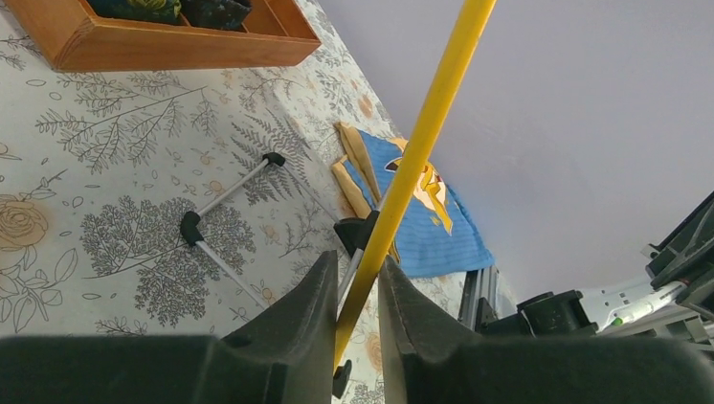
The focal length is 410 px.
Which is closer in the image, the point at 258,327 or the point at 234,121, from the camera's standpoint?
the point at 258,327

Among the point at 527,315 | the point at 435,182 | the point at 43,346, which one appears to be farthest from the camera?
the point at 435,182

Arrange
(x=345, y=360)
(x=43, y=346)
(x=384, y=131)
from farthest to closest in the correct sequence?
(x=384, y=131), (x=345, y=360), (x=43, y=346)

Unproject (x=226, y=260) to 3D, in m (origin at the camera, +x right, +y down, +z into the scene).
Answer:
(-0.096, 0.044, 0.305)

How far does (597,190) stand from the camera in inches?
31.98

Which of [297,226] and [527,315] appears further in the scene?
[527,315]

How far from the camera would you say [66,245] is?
0.22 metres

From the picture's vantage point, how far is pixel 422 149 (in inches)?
4.16

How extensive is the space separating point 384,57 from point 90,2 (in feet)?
2.18

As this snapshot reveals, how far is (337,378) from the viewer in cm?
31.6

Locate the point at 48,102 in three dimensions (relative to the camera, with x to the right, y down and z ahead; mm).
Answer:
(-188, -60, 254)

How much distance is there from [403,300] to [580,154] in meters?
0.83

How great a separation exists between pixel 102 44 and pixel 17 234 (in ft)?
0.44

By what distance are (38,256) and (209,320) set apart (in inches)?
3.97

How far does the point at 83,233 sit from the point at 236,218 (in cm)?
11.8

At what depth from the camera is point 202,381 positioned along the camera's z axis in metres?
0.03

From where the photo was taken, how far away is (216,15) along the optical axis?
1.137ft

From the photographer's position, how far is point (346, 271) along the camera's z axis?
0.42 meters

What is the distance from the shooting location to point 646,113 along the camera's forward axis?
2.435 ft

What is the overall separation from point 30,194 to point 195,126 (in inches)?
5.83

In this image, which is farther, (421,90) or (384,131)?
(421,90)

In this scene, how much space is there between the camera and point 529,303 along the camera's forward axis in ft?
1.95

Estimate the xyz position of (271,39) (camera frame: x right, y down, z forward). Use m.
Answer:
(-0.090, -0.171, 0.437)
